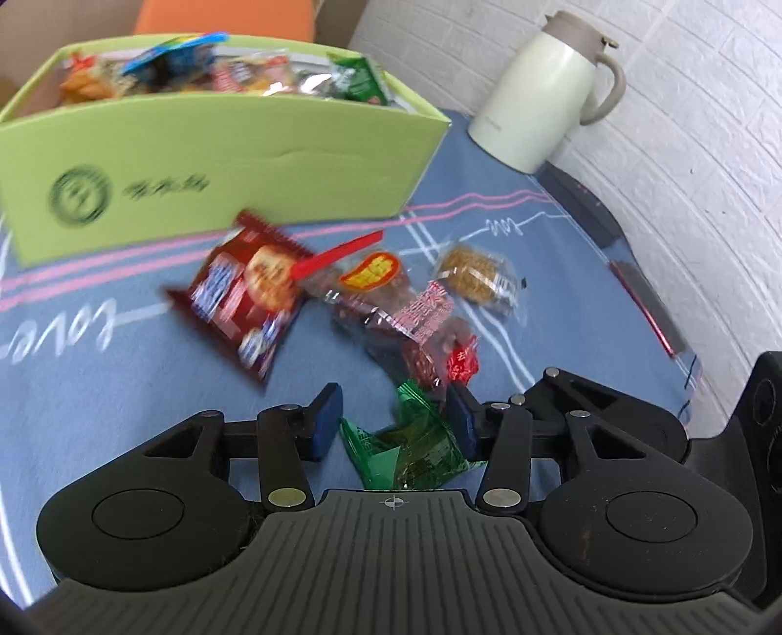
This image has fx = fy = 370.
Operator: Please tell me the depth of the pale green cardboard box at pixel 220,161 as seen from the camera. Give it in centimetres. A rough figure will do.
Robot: 16
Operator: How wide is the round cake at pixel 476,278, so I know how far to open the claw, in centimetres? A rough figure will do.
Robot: 4
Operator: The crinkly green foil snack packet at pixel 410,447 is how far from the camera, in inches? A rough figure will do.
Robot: 5
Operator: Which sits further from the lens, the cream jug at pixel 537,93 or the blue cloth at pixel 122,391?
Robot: cream jug
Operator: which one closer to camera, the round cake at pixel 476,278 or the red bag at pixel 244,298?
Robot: red bag
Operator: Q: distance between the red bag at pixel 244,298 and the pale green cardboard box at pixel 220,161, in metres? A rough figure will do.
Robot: 0.08
